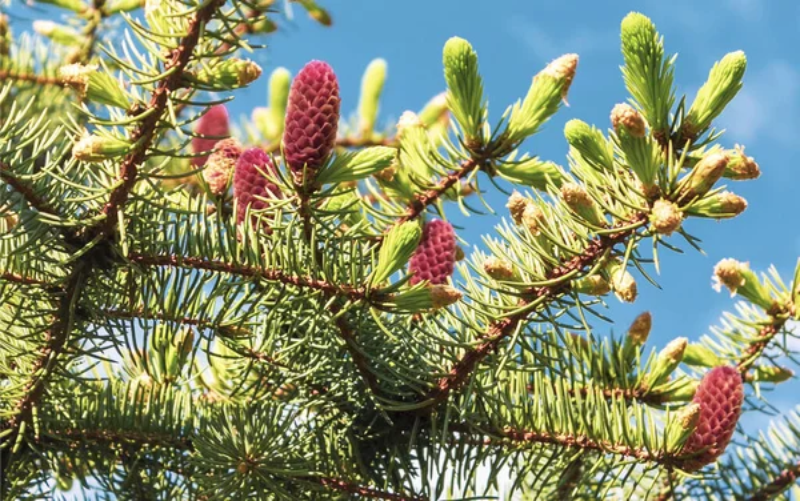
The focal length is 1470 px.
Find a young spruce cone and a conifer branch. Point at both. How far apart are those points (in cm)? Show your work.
Young spruce cone: pixel (311, 117), depth: about 53.6 cm
Conifer branch: pixel (251, 272), depth: about 58.8 cm
Gap across the image: about 6.3 cm
Depth gap = 58.8 - 53.6 = 5.2 cm
Total distance = sqrt(gap across the image^2 + depth gap^2) = sqrt(6.3^2 + 5.2^2) = 8.2 cm
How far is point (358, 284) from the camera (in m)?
0.57
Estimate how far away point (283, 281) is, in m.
0.58
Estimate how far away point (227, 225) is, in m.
0.59
